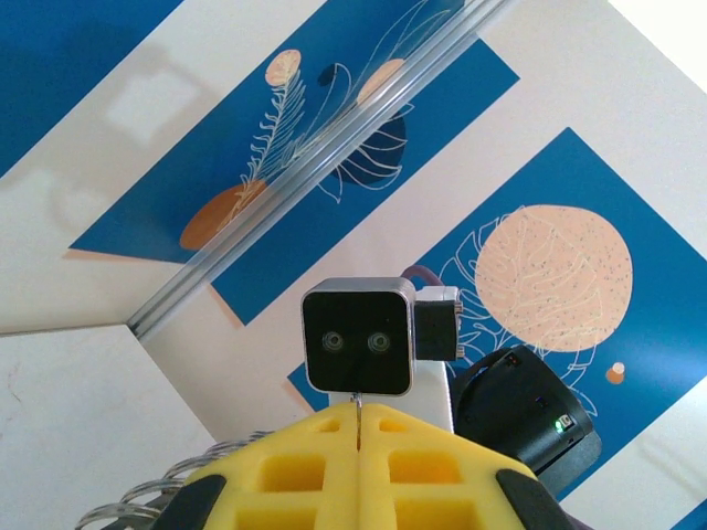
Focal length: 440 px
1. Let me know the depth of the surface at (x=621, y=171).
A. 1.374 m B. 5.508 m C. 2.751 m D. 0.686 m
D.
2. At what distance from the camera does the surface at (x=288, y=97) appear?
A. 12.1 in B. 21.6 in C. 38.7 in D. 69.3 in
B.
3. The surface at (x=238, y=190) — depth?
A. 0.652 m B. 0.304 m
A.
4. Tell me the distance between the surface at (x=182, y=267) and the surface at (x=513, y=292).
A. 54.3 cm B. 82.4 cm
A.
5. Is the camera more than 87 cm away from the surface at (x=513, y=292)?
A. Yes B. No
B.
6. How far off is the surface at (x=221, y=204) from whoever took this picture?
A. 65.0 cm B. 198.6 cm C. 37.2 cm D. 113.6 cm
A.
